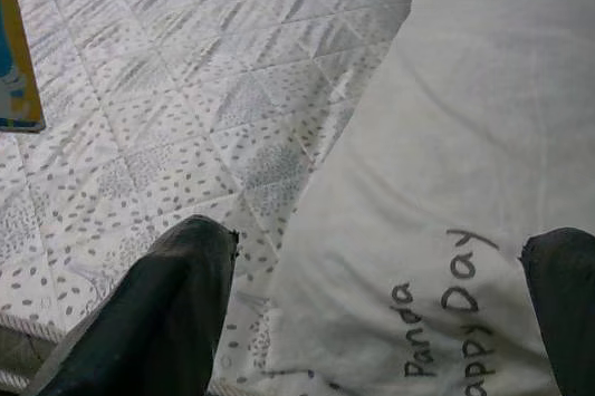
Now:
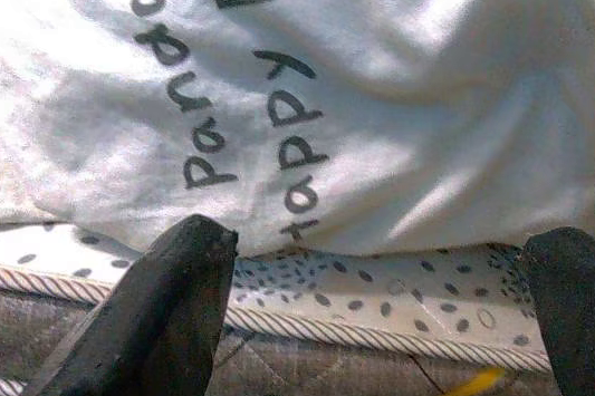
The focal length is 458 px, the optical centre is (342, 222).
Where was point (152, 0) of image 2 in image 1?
[404, 296]
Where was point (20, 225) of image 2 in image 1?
[295, 372]
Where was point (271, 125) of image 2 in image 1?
[463, 356]
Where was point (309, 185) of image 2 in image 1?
[482, 386]
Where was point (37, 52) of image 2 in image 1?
[327, 296]
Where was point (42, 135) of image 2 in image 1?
[323, 336]
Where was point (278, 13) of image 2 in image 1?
[478, 314]
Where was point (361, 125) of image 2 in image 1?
[518, 361]
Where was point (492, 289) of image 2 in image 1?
out of view
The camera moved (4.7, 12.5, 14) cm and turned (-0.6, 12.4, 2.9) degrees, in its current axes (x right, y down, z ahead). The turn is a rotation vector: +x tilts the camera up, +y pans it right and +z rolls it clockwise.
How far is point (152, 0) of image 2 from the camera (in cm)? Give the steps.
Same point in image 1: (404, 296)
Lens distortion: small
With the camera's turn undone = (404, 296) rotated by (0.6, -12.4, -2.9) degrees = (308, 290)
Disparity in y = 290 - 0 = 290 px
Pixels from centre = 290 - 222 = 68 px
Depth = (focal length * move down - pixels from centre * move ahead) / disparity = (458 * 12.5 - 68 * 14) / 290 = (5725 - 952) / 290 = 4773 / 290 = 16.5 cm
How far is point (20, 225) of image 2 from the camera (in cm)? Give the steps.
Same point in image 1: (295, 372)
Lens distortion: small
With the camera's turn undone = (295, 372) rotated by (0.6, -12.4, -2.9) degrees = (199, 378)
Disparity in x = 199 - 20 = 179 px
Pixels from centre = 199 - 342 = -143 px
Depth = (focal length * move right - pixels from centre * move ahead) / disparity = (458 * 4.7 - (-143) * 14) / 179 = (2152.6 - (-2002)) / 179 = 4154.6 / 179 = 23.2 cm
